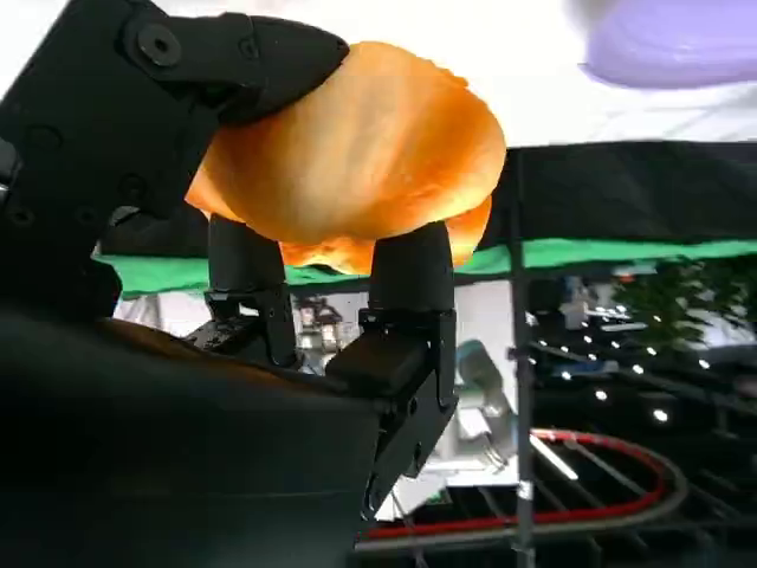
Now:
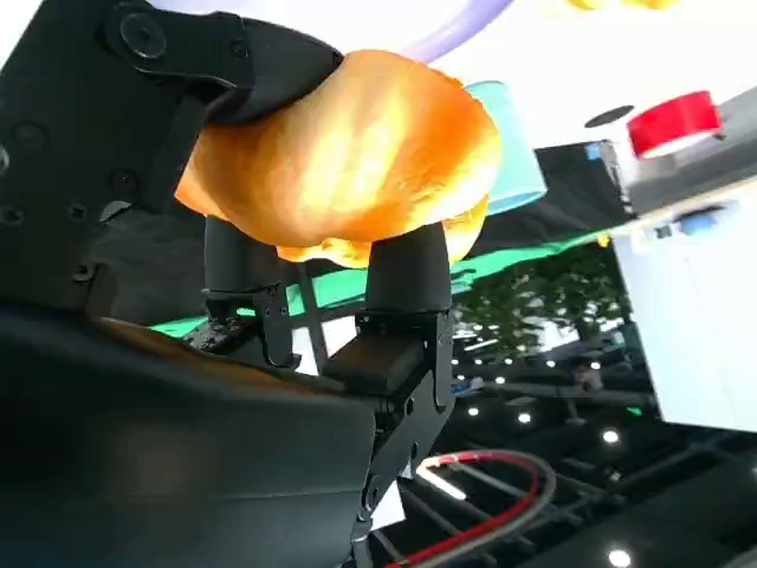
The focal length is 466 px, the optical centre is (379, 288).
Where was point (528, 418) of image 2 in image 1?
[664, 416]
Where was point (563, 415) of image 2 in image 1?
[709, 423]
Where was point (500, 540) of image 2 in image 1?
[610, 531]
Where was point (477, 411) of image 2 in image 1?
[605, 395]
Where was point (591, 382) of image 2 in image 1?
[753, 395]
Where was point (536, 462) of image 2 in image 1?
[665, 464]
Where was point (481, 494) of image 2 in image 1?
[596, 480]
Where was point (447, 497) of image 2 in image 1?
[558, 473]
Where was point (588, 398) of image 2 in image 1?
[745, 411]
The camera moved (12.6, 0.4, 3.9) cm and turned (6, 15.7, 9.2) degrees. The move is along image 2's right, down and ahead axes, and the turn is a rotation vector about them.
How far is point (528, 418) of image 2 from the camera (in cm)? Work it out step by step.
Same point in image 1: (664, 416)
Lens distortion: small
Without the rotation = (664, 416) rotated by (-6, -15.7, -9.2) degrees = (534, 417)
Disparity in x = 534 − 528 = 6 px, too small to triangulate
Depth by eye ≈ 581.0 cm
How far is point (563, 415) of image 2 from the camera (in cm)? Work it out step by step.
Same point in image 1: (709, 423)
Lens distortion: small
Without the rotation = (709, 423) rotated by (-6, -15.7, -9.2) degrees = (569, 415)
Disparity in x = 569 − 563 = 6 px, too small to triangulate
Depth by eye ≈ 567.3 cm
